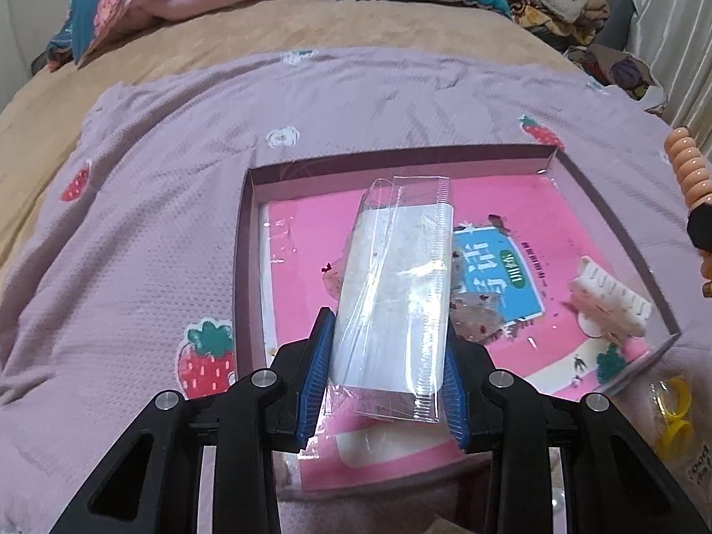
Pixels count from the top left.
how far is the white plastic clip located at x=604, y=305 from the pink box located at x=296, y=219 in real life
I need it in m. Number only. 0.241
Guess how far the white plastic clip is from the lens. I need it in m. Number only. 0.188
